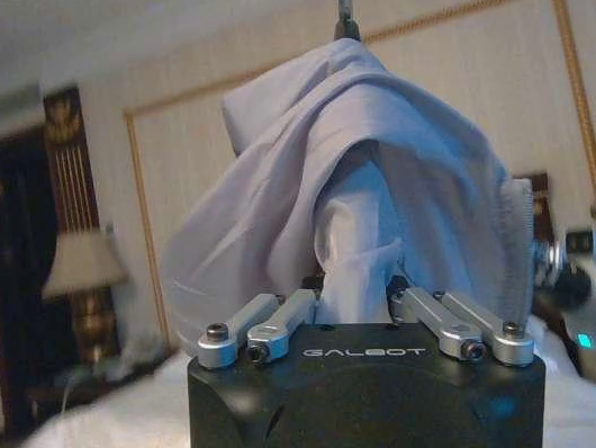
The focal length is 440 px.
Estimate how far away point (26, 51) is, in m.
2.78
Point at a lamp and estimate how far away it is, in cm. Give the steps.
Pixel: (86, 267)
Endpoints: (77, 342), (91, 229)
Apparent size = √((91 − 77)² + (342 − 229)²) = 114 px
Actual size ≈ 63.7 cm
Distance from the camera = focal length × actual size / apparent size = 440 × 63.7 / 114 = 245.9 cm
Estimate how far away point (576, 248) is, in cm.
59.5
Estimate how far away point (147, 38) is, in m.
2.61
